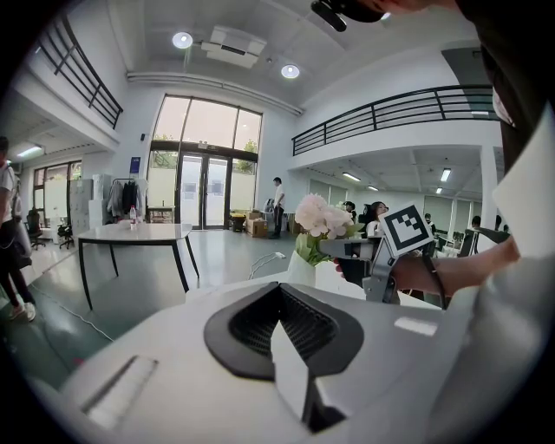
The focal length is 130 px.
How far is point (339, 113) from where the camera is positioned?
310.5 cm

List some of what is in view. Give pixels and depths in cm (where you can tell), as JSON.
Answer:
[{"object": "flowers", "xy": [323, 218], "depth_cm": 22.2}, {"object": "white vase", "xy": [303, 270]}]

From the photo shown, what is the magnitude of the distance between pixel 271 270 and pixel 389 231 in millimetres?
2120

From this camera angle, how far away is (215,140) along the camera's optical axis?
3.769 meters

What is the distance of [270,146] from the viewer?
4568 mm

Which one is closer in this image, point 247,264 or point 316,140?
point 247,264

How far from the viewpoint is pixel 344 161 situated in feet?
12.535

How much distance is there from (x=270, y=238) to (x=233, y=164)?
2854 millimetres

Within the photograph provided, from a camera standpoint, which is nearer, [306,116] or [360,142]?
[360,142]

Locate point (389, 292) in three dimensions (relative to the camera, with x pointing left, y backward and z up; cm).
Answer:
(-16.7, -14.3, -10.9)

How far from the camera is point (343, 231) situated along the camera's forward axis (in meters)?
0.216

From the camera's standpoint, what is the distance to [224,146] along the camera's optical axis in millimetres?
3944

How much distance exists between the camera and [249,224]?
13.679ft

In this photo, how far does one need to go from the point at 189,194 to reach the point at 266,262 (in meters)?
3.345

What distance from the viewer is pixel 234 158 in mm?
4208

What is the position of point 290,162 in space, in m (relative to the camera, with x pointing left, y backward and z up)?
(-0.515, -4.937, 2.265)

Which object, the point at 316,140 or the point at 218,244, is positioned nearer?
the point at 218,244

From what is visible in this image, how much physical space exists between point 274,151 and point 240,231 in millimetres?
3254
